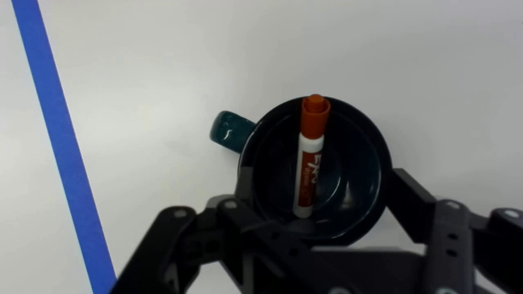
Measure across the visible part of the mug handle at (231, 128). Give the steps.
Physical size ~ 2.5 cm
Opposite edges: (223, 146), (239, 115)
Size in pixels = sqrt((239 - 223)**2 + (146 - 115)**2) = 35 px
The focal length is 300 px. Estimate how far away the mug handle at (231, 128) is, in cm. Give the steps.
Depth = focal length * physical size / size in pixels = 300 * 2.5 / 35 = 21.4 cm
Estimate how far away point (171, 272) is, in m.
0.086
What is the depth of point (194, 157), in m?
0.282
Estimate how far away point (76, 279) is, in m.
0.273
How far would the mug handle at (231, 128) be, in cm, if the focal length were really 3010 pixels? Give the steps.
Depth = focal length * physical size / size in pixels = 3010 * 2.5 / 35 = 215.0 cm
